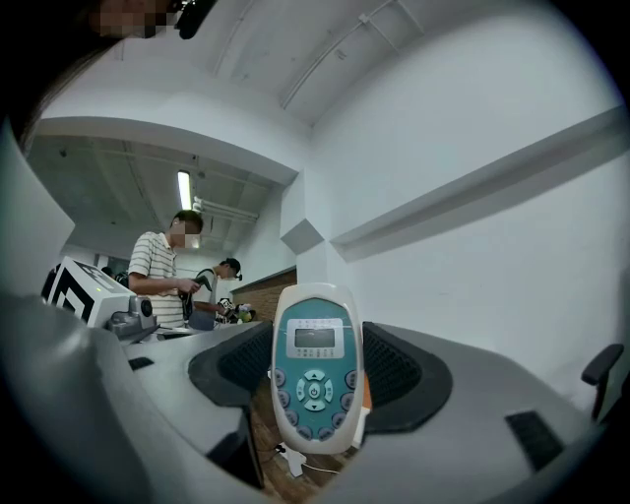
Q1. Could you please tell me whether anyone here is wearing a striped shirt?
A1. Yes, a person on the left is wearing a striped shirt.

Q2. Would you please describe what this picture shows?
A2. A wide-angle view of a white-walled room shows a white and teal remote control between two dark gripper jaws, with two people standing in the background on the left.

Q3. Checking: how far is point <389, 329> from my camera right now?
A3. Roughly 7.5 cm.

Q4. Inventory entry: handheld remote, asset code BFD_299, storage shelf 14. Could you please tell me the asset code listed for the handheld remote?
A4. The asset code listed is BFD_299.

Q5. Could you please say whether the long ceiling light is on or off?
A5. The long ceiling light is on.

